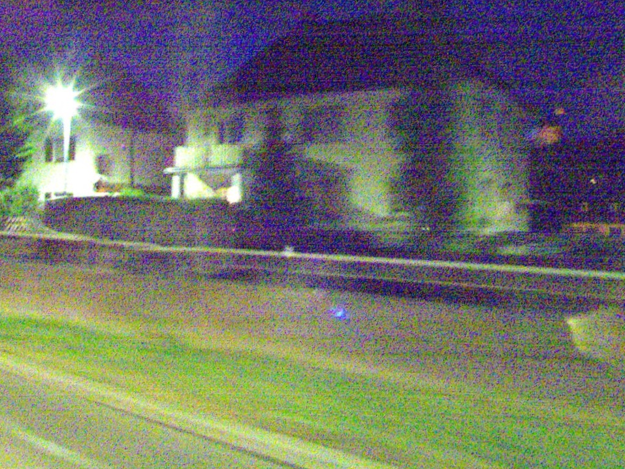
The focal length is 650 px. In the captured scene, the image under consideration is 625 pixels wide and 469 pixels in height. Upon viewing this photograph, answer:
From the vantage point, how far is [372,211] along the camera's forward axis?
81.7 ft

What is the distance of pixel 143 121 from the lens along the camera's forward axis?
36.0 meters

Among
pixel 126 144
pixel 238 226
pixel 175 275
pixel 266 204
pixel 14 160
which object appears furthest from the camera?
pixel 126 144

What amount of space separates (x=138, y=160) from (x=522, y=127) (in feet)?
62.4

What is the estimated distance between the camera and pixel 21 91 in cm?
1908

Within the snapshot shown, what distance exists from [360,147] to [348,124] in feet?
3.18

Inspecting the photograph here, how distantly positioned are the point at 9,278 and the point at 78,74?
1334 inches

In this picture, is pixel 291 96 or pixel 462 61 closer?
pixel 462 61

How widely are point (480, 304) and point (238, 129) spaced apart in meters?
16.7

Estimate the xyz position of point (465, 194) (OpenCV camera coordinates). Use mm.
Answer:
(2978, -806, 13920)

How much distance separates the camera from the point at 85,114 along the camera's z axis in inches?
1298

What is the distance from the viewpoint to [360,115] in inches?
986

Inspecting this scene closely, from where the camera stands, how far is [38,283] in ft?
24.1

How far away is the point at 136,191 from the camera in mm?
32399

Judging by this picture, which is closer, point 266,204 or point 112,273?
point 112,273

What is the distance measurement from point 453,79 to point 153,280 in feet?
29.4

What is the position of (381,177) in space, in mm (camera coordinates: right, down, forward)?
(2416, -2042, 24727)

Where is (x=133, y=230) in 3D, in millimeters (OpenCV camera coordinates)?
(-3582, -63, 12753)

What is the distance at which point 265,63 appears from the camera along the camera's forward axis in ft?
97.5

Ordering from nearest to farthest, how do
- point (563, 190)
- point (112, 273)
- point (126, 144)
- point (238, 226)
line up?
1. point (112, 273)
2. point (238, 226)
3. point (126, 144)
4. point (563, 190)

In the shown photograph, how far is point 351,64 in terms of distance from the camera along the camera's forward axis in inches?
1055

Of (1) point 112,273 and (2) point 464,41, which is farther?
(2) point 464,41

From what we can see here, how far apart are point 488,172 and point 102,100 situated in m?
24.7
